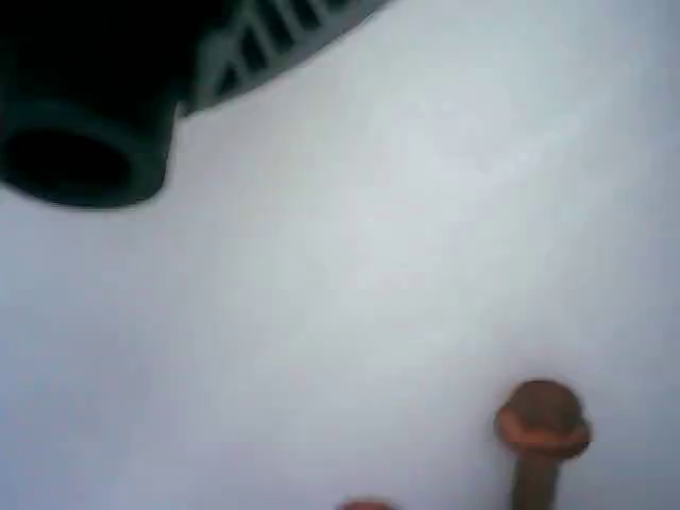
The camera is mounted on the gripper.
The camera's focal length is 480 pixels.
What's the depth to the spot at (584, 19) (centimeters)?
10.3 cm

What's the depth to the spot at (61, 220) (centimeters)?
12.4 cm

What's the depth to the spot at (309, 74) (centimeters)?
10.7 cm

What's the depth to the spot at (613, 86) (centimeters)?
11.0 cm

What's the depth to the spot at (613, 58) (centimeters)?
10.7 cm

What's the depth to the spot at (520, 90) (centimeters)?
11.1 cm

